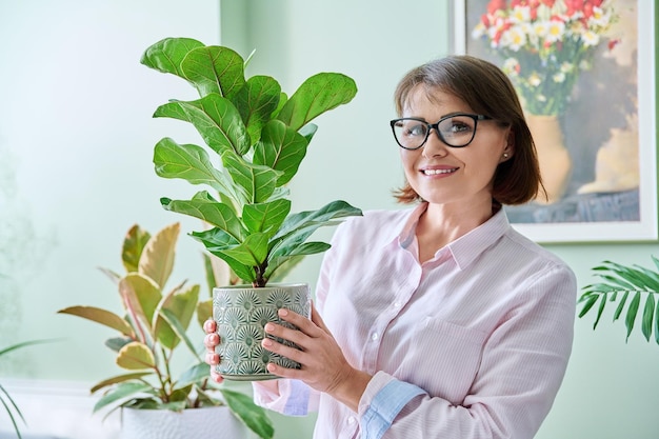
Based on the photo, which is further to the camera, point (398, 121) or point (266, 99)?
point (398, 121)

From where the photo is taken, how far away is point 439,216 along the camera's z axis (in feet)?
5.74

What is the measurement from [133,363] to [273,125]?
5.01 feet

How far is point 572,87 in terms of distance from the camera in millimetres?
2666

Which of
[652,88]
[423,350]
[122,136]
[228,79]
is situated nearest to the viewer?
[228,79]

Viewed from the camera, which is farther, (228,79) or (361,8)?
(361,8)

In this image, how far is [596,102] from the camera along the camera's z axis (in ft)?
8.67

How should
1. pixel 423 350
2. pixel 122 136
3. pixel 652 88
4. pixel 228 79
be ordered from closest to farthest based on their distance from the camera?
pixel 228 79
pixel 423 350
pixel 652 88
pixel 122 136

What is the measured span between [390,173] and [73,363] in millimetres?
1405

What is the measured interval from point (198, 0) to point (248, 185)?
5.93 ft

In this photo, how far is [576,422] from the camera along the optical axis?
266 centimetres

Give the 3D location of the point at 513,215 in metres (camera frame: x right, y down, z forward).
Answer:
(0.59, -0.01, 2.74)

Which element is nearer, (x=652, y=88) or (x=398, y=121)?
(x=398, y=121)

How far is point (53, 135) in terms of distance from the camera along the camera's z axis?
324 cm

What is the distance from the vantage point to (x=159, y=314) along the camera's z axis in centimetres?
265

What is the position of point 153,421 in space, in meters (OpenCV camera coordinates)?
(-0.54, 0.62, 2.61)

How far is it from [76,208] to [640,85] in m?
2.03

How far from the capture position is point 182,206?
1300 mm

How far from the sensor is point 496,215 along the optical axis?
1.71 metres

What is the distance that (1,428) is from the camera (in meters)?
3.20

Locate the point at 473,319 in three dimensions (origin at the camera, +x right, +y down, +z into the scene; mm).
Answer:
(265, 184, 1566)

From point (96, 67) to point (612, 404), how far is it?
7.06 ft

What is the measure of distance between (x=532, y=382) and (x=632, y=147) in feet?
4.43
